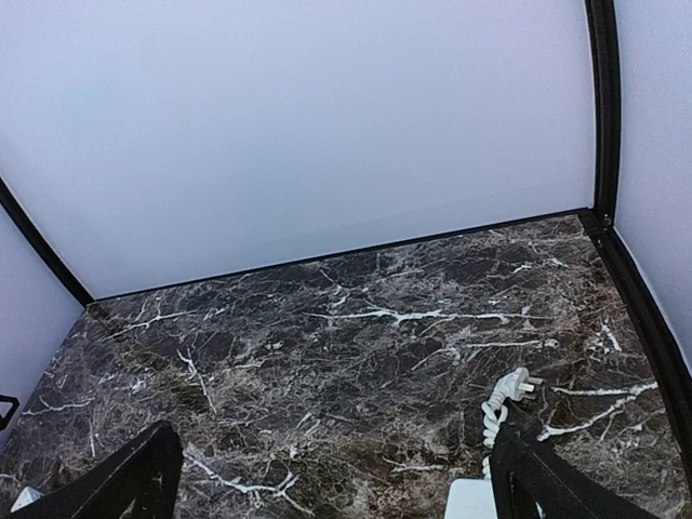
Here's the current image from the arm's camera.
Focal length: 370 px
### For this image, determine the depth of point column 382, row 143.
49.7 cm

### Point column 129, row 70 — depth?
46.2 cm

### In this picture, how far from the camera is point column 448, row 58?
40.6 cm

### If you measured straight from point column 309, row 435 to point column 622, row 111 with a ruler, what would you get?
57.0 cm

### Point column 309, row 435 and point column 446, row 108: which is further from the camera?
point column 446, row 108

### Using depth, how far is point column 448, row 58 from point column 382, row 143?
15.0 cm

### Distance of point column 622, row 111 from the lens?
36.9 cm

